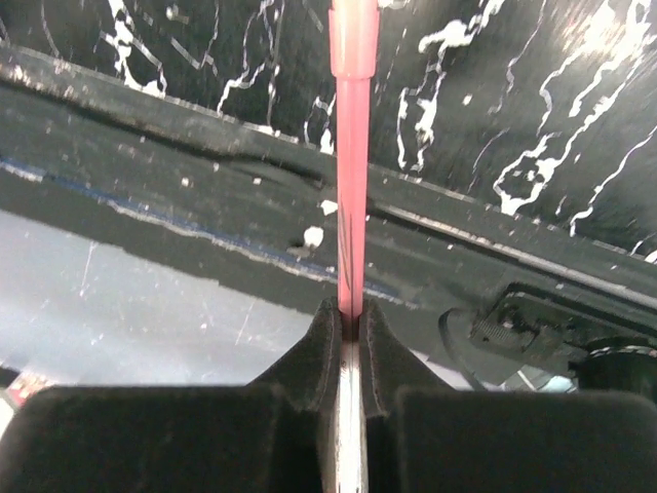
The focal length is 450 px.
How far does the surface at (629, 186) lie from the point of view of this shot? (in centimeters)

~20.8 cm

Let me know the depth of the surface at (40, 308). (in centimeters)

~49.2 cm

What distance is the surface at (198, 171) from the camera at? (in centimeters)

~28.8 cm

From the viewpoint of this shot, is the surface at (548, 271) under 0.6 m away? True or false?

true

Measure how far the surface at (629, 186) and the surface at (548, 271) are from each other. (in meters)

~0.072 m

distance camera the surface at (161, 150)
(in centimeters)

~28.5 cm

